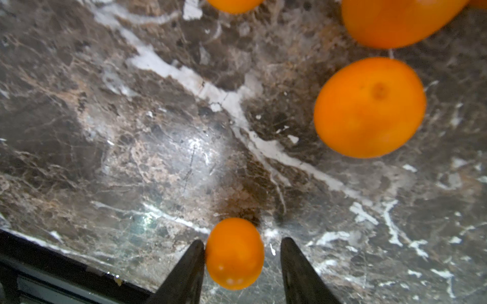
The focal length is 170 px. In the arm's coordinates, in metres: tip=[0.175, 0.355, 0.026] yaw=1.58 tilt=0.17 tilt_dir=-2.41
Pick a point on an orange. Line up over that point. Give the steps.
Orange: at (234, 259)
Where the gripper would land: (243, 248)
Offset right in the image ≈ -0.003 m
Offset up in the image ≈ 0.006 m (as if seen from straight overhead; perspective puts the point's pixel below the landing spot)
Image right, in the arm's axes = (cos(yaw), sin(yaw)) = (cos(1.58), sin(1.58)) = (-0.009, 1.000)
Image up, in the arm's axes = (-sin(yaw), cos(yaw)) = (-1.000, -0.009)
Move = offset right * image right + offset up * image up = -0.003 * (-0.009, 1.000) + 0.006 * (-1.000, -0.009) = (-0.006, -0.003) m
Target = tip + move = (0.175, 0.355) + (-0.006, -0.003) = (0.169, 0.352) m
Distance to move = sqrt((-0.006)^2 + (-0.003)^2) = 0.007 m
Lined up before moving (within 0.02 m)? 0.007 < 0.02, so yes
